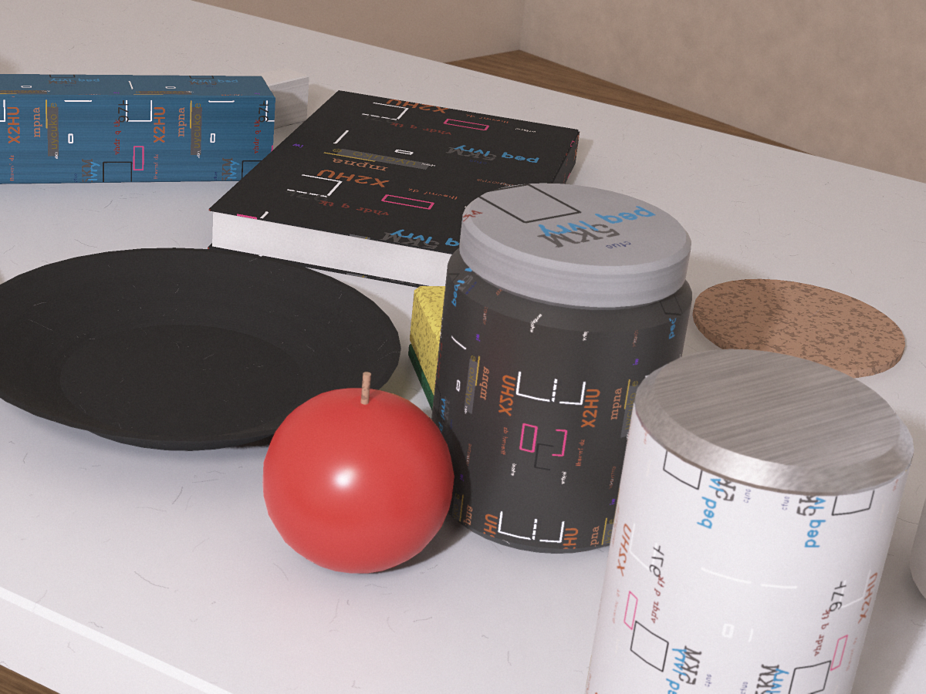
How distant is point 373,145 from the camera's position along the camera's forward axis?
81.5 centimetres

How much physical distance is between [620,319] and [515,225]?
47 millimetres

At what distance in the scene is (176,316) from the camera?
64.1 centimetres

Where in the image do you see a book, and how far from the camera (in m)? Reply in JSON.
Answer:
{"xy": [383, 186], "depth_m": 0.762}

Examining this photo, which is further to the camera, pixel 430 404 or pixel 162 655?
pixel 430 404

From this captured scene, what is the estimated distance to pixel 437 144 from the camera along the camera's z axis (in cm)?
82.7

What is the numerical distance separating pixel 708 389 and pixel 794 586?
0.168 ft

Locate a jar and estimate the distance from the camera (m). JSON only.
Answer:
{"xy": [552, 356], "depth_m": 0.481}

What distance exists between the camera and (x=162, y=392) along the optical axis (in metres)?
0.585

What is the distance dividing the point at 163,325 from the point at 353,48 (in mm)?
464

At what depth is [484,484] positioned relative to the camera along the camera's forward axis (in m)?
0.509

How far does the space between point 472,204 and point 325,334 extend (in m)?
0.138

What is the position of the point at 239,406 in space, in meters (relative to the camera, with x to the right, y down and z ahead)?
(-0.084, 0.022, 0.581)

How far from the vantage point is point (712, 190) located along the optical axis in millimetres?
866

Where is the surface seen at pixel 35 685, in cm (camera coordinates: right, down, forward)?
(-48.7, 38.7, 176.5)

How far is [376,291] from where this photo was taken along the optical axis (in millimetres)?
698

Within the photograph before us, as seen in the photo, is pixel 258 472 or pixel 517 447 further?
pixel 258 472

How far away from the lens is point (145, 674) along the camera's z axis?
452 millimetres

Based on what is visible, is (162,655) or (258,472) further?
(258,472)
